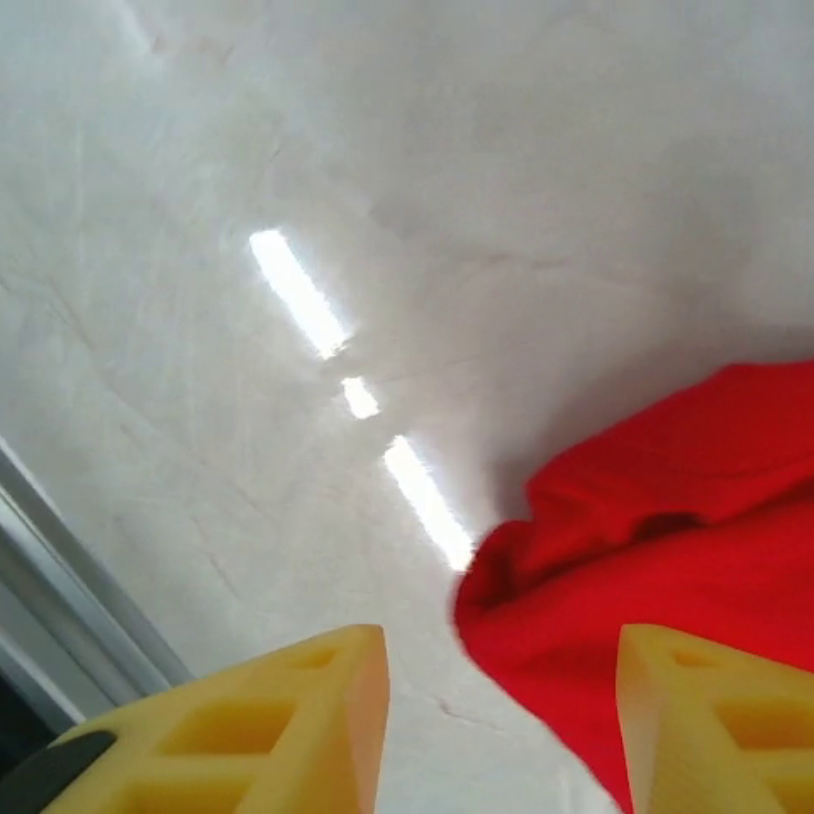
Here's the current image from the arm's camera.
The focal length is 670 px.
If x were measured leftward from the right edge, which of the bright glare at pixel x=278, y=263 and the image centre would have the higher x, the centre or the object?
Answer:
the object
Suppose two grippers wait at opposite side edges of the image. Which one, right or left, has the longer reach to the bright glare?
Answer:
right
